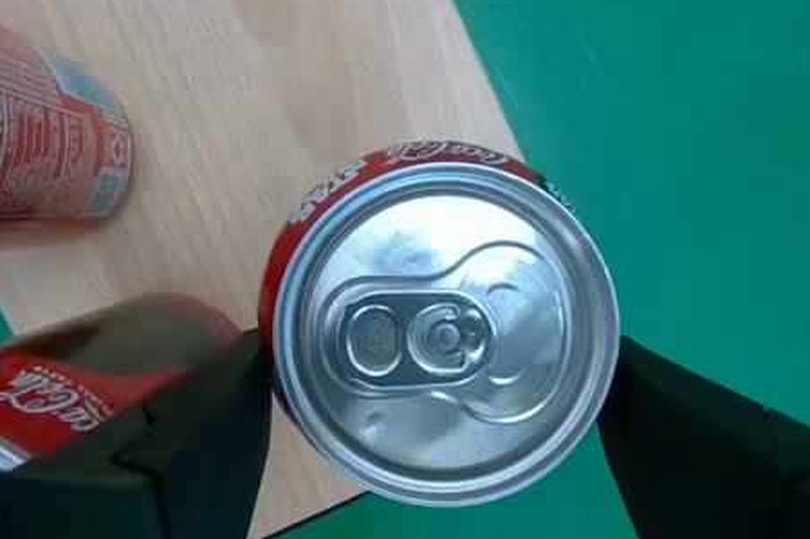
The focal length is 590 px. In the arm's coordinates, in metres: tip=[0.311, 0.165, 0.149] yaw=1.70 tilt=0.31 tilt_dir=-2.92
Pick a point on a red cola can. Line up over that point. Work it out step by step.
Red cola can: pixel (441, 347)
Going straight down, the gripper lands at: (432, 359)
Offset right in the image ≈ 0.000 m
Offset up in the image ≈ 0.005 m
Image right, in the arm's axes = (cos(yaw), sin(yaw)) = (cos(1.70), sin(1.70)) = (-0.129, 0.992)
Image up, in the arm's axes = (-sin(yaw), cos(yaw)) = (-0.992, -0.129)
Move = offset right × image right + offset up × image up = 0.000 × (-0.129, 0.992) + 0.005 × (-0.992, -0.129) = (-0.005, -0.001) m
Target = tip + move = (0.311, 0.165) + (-0.005, -0.001) = (0.306, 0.164) m
Length of the move = √((-0.005)² + (-0.001)²) = 0.005 m
Lined up before the move (within 0.02 m)? 0.005 < 0.02, so yes
